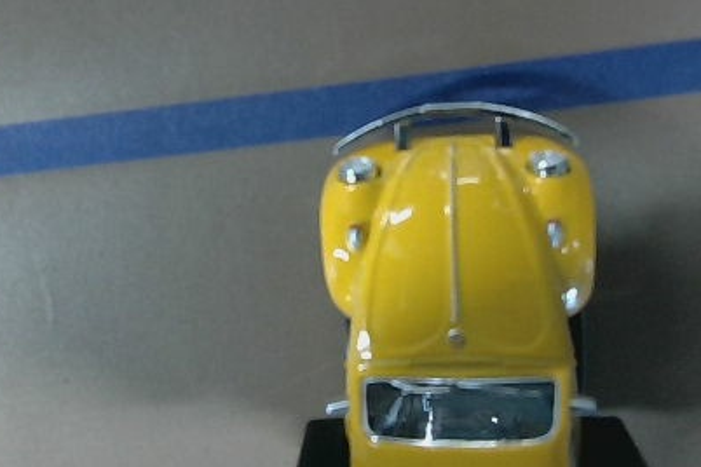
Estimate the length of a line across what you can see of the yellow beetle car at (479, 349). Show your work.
Actual size ≈ 3.6 cm
Edge pixels: (347, 349), (572, 349)
Apparent size = 572 − 347 = 225 px
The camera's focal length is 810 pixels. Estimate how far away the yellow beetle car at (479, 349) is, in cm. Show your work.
Depth = focal length × actual size ÷ apparent size = 810 × 3.6 ÷ 225 = 13.0 cm
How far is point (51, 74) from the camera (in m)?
0.162
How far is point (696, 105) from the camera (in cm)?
15.6
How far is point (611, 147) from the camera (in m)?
0.158
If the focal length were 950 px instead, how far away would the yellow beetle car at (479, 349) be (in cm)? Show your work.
Depth = focal length × actual size ÷ apparent size = 950 × 3.6 ÷ 225 = 15.2 cm
